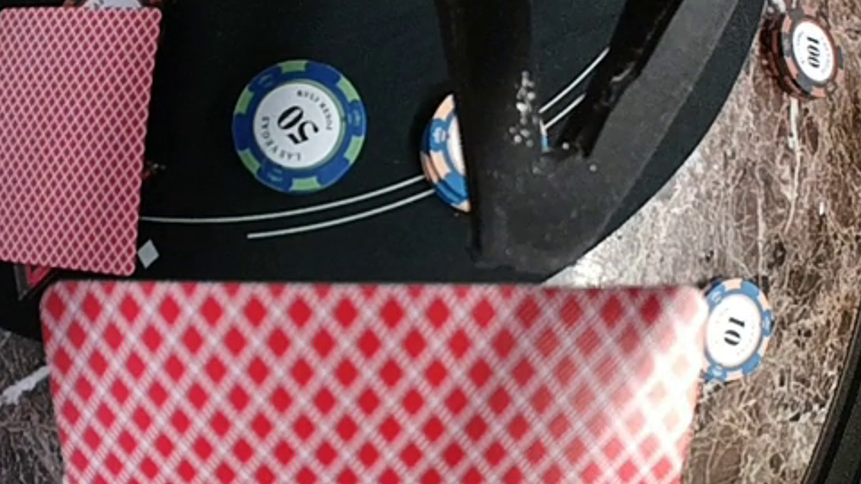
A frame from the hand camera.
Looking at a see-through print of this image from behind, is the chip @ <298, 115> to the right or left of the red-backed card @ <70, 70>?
left
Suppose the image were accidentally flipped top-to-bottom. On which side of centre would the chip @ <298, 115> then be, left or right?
left
